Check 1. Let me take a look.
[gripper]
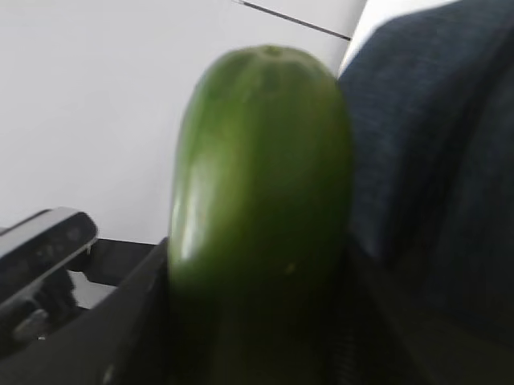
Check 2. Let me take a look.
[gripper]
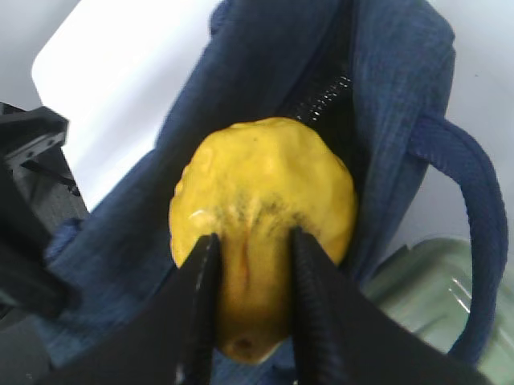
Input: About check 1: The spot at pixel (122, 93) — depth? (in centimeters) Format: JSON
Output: {"result_cm": 58.6}
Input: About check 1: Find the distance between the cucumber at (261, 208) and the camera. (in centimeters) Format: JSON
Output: {"result_cm": 7.9}
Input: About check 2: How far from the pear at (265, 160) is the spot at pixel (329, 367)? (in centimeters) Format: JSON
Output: {"result_cm": 6.8}
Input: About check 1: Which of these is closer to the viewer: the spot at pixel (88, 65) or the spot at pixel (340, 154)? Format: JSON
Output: {"result": "spot at pixel (340, 154)"}
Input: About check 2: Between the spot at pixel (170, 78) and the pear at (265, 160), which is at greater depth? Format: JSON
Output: {"result": "spot at pixel (170, 78)"}
